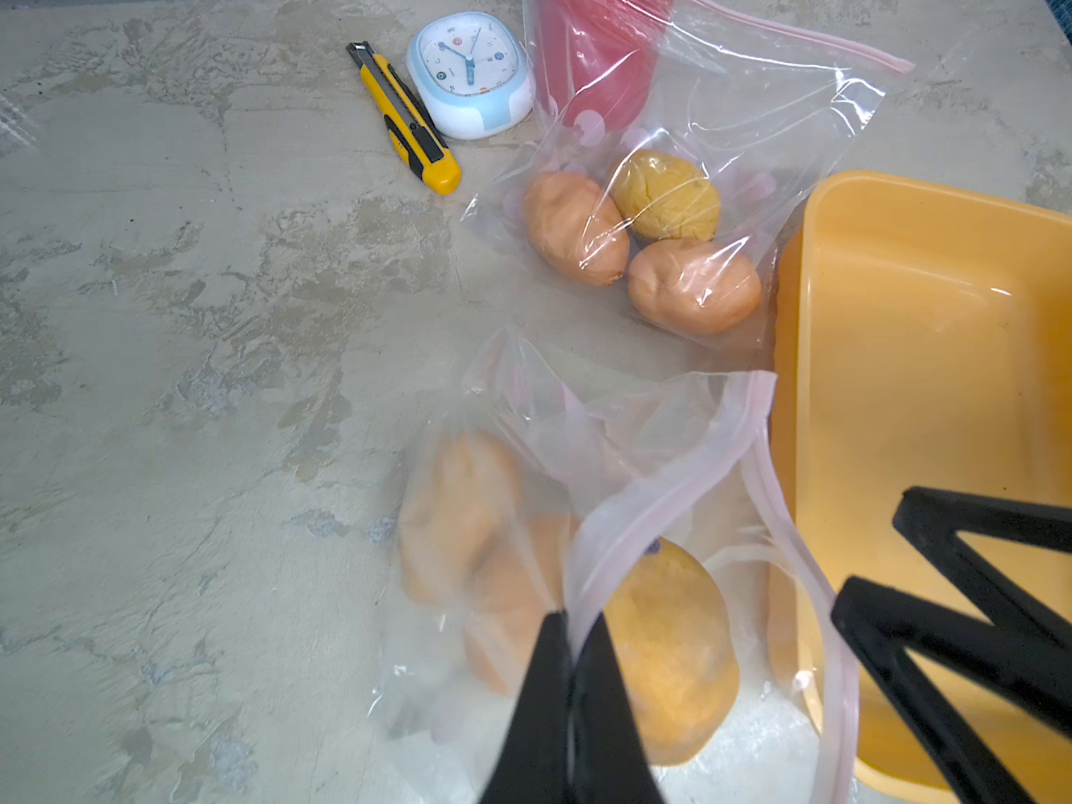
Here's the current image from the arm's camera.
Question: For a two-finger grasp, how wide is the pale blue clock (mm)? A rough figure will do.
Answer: 96

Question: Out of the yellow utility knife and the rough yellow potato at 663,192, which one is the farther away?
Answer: yellow utility knife

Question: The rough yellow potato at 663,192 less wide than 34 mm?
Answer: No.

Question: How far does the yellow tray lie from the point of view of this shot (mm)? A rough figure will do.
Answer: 383

